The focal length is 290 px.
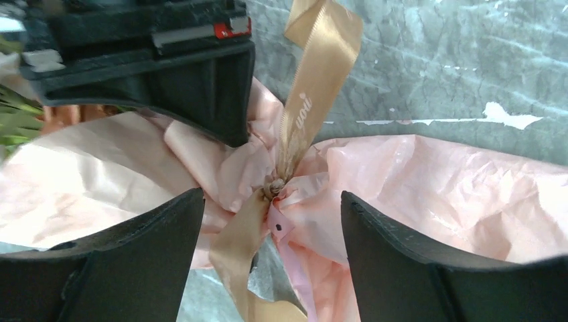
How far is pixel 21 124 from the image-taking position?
0.179m

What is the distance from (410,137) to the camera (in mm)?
183

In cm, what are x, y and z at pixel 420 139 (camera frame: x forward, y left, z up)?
(18.1, -8.7, 1.4)

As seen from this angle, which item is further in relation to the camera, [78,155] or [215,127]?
[215,127]

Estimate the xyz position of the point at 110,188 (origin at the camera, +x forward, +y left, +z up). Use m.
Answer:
(0.145, 0.087, -0.013)

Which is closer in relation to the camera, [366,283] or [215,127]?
[366,283]

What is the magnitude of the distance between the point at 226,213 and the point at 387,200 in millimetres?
102

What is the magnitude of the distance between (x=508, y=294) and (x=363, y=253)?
0.065 metres

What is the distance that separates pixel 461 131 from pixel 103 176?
0.219 metres

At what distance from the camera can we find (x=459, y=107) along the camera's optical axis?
0.639 feet

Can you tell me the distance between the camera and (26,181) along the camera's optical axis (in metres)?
0.142

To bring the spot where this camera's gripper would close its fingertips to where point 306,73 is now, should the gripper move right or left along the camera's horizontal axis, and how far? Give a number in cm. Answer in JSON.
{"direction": "right", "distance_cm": 1.9}

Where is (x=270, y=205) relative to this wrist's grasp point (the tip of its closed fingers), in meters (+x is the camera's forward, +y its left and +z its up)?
(0.031, 0.002, -0.009)

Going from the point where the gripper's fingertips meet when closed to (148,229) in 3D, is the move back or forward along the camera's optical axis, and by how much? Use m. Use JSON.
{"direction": "back", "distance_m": 0.058}

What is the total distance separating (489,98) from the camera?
0.191 meters

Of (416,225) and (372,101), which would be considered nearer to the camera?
(416,225)

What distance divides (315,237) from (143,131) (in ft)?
0.406

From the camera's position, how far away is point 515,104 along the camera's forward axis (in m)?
0.188

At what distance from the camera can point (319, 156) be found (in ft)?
0.625

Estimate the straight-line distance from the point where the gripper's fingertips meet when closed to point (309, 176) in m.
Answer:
0.039

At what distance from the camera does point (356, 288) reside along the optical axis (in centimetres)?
11.7

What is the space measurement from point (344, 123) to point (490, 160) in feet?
0.301

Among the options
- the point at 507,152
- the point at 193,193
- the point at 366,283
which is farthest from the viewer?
the point at 507,152

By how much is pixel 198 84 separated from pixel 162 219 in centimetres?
8.3

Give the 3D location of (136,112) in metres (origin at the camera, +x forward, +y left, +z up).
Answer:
(0.185, 0.094, 0.032)

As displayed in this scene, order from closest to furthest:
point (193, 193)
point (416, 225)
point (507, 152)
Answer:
point (193, 193), point (416, 225), point (507, 152)

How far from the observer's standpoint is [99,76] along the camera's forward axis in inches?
4.70
